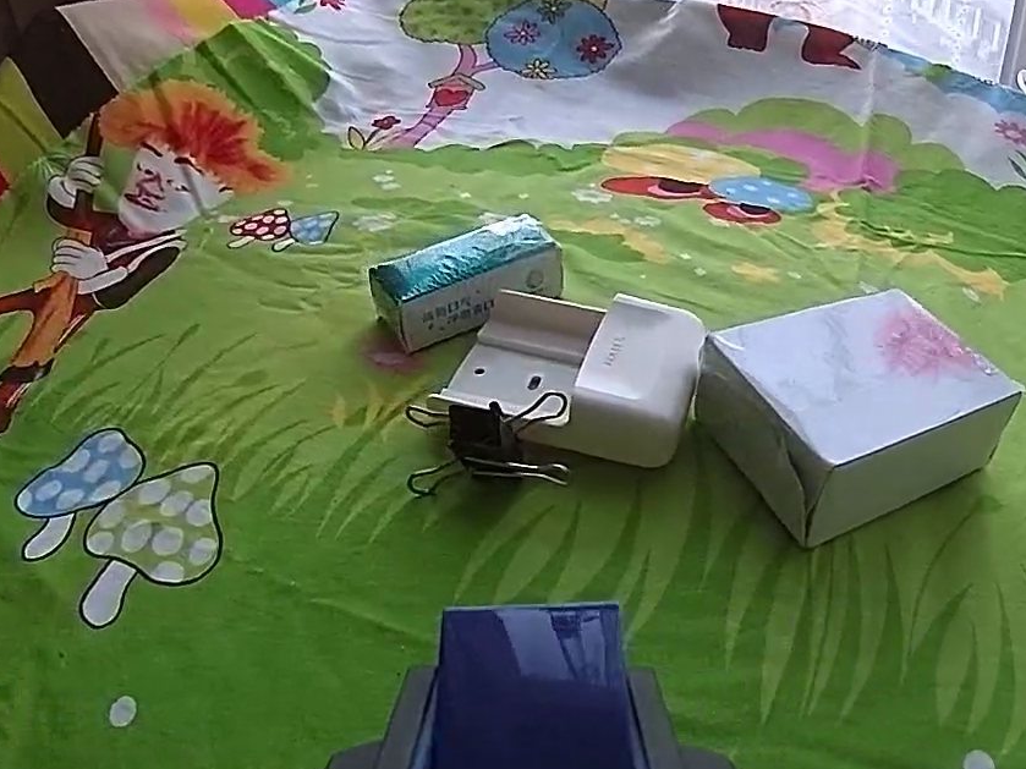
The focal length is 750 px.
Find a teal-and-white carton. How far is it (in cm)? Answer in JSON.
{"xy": [435, 291], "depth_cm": 26.6}
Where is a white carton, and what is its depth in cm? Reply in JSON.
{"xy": [857, 406], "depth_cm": 20.1}
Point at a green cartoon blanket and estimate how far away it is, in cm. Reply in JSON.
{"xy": [109, 395], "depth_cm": 27.5}
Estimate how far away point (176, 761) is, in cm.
17.3
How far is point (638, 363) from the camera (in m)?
0.233
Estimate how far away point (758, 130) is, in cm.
42.1
